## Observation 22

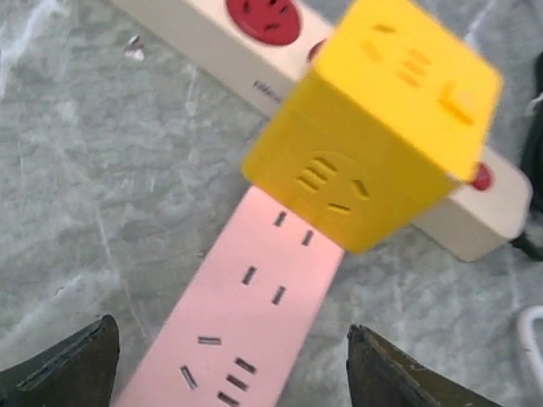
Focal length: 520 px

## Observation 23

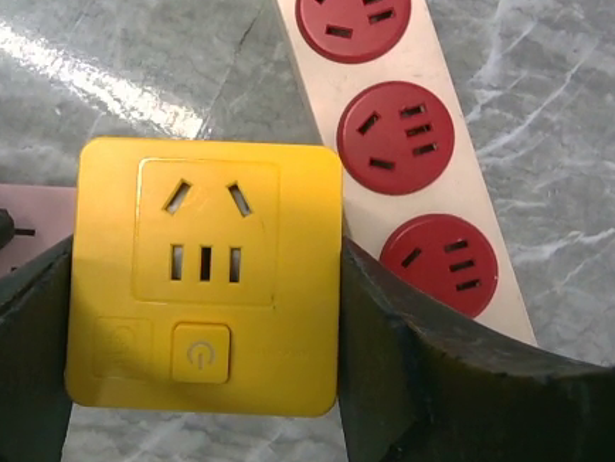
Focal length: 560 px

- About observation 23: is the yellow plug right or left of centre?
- Left.
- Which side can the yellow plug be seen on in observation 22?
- Right.
